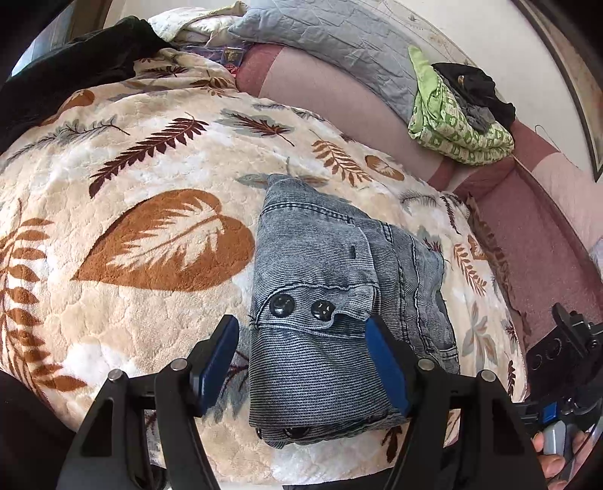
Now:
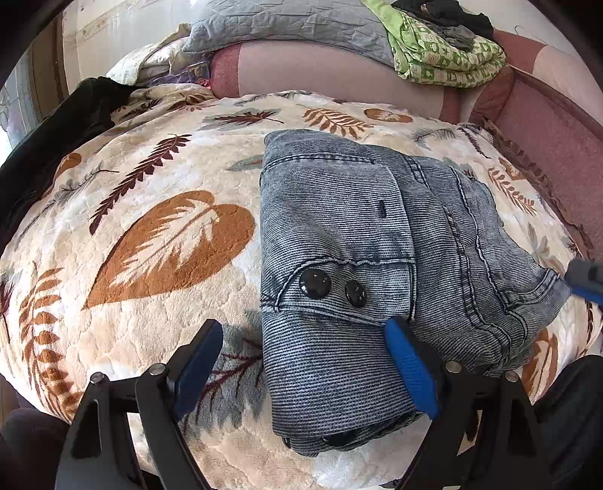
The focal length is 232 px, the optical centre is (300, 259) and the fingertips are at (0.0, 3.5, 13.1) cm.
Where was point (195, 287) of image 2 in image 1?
[197, 293]
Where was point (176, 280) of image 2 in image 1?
[179, 281]
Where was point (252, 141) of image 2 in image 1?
[263, 157]
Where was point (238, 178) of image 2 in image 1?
[245, 194]
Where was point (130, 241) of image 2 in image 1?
[134, 223]
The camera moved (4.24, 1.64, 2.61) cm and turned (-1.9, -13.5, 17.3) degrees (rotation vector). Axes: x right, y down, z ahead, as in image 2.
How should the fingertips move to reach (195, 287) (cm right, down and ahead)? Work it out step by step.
Match in image 1: (197, 293)
Lens distortion: small
Without the rotation = (197, 293) rotated by (1.9, 13.5, -17.3) degrees = (269, 302)
Shift in x = 269 - 195 = 74 px
Pixels from centre = 269 - 300 = -31 px
Depth = (focal length * move right - pixels from centre * move ahead) / shift = (232 * 4.24 - (-31) * 2.61) / 74 = (983.68 - (-80.91)) / 74 = 1064.59 / 74 = 14.4 cm
Right of the camera ≈ -7.0 cm
Down from the camera ≈ 1.8 cm
Offset = (right, down, depth) - fingertips = (-7.0, 1.8, 14.4) - (0.0, 3.5, 13.1) = (-7.0, -1.7, 1.3) cm
Between the fingers? no
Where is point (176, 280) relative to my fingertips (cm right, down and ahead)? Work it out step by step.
Match in image 1: (179, 281)
Lens distortion: significant, but it mostly cancels in the depth
Without the rotation = (179, 281) rotated by (1.9, 13.5, -17.3) degrees = (251, 296)
Shift in x = 251 - 176 = 75 px
Pixels from centre = 251 - 300 = -49 px
Depth = (focal length * move right - pixels from centre * move ahead) / shift = (232 * 4.24 - (-49) * 2.61) / 75 = (983.68 - (-127.89)) / 75 = 1111.57 / 75 = 14.8 cm
Right of the camera ≈ -8.8 cm
Down from the camera ≈ 1.5 cm
Offset = (right, down, depth) - fingertips = (-8.8, 1.5, 14.8) - (0.0, 3.5, 13.1) = (-8.8, -2.0, 1.7) cm
Between the fingers? no
